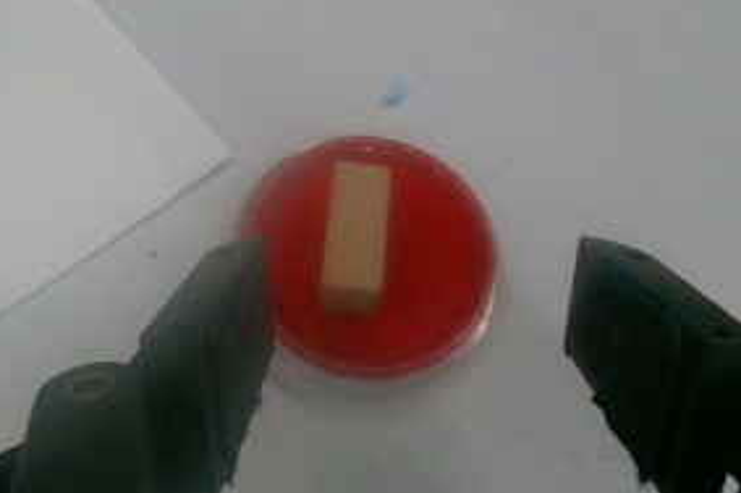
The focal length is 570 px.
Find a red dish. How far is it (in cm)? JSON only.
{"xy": [438, 279], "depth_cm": 16.9}
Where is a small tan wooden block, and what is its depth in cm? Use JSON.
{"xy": [357, 234], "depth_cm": 14.4}
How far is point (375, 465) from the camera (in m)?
0.161
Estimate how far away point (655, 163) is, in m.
0.216
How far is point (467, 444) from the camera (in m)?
0.167
